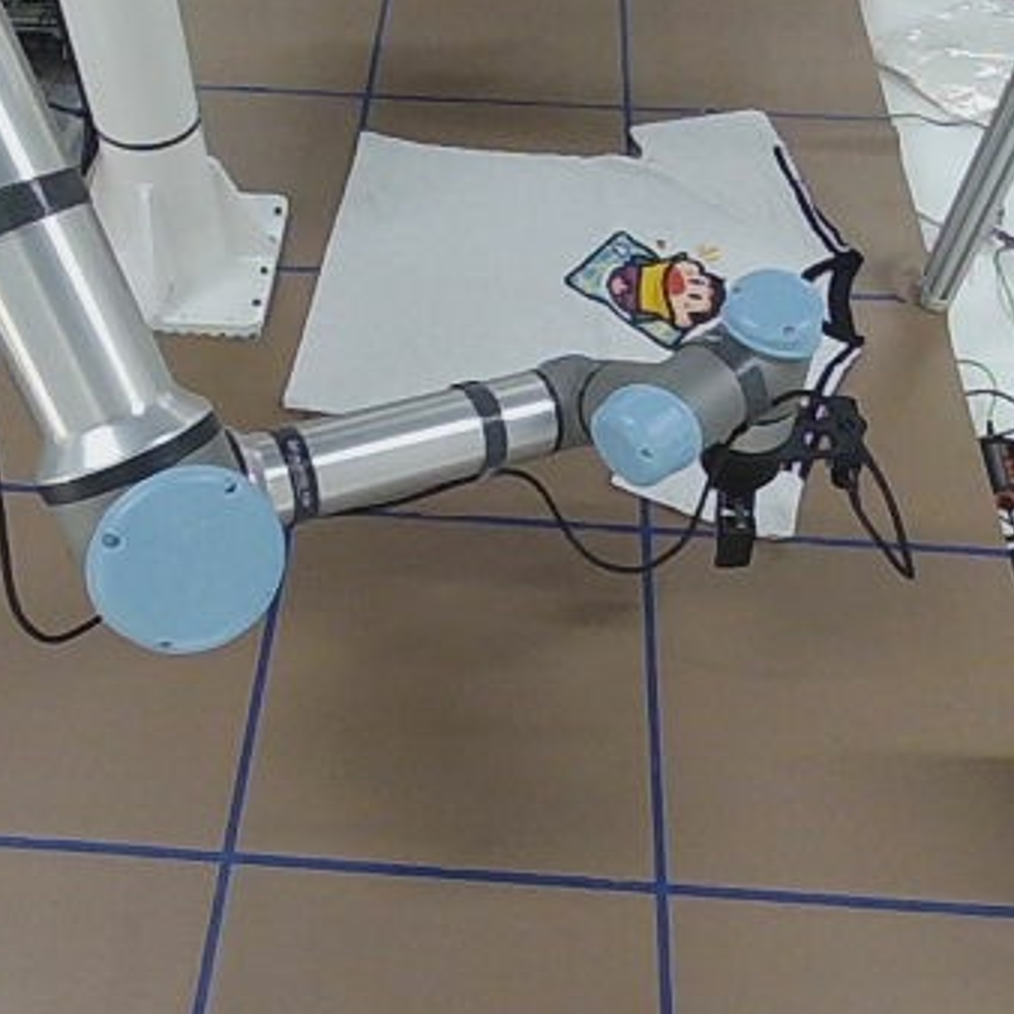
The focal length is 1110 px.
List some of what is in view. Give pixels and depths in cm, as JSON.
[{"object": "clear plastic bag", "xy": [964, 52], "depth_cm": 197.1}, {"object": "orange grey usb hub", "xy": [1012, 466], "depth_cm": 137.9}]
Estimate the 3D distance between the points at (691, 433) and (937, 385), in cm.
70.3
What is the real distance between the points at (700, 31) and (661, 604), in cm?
112.7
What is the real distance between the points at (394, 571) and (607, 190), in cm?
71.3
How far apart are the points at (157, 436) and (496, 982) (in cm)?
58.5
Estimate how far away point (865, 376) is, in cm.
137.7
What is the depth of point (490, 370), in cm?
137.5
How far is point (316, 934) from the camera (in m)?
0.982
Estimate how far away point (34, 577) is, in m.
1.197
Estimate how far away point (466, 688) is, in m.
1.122
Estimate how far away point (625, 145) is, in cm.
164.2
